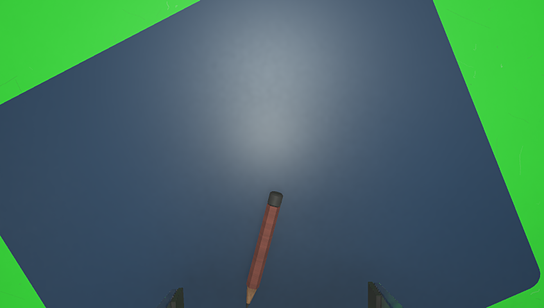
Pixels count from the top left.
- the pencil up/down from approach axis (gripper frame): Up: 0.4 in.
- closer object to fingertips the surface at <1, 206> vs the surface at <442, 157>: The surface at <442, 157>.
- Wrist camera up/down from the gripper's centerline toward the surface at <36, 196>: Up.
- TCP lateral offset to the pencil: Left: 0.3 in.
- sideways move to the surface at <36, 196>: Left: 6.4 in.
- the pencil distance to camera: 8.9 in.
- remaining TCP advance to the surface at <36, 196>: 2.3 in.
